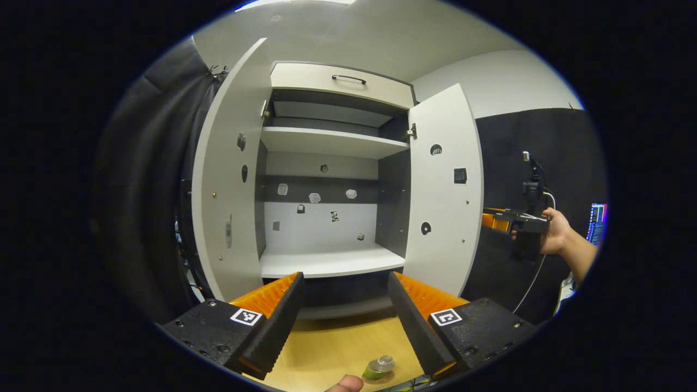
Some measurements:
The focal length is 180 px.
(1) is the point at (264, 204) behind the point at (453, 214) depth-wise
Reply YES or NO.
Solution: YES
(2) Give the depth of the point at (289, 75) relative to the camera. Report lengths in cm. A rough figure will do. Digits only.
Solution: 38
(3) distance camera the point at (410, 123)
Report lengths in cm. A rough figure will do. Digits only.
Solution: 51
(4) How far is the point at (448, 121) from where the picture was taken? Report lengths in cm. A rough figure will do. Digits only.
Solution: 35
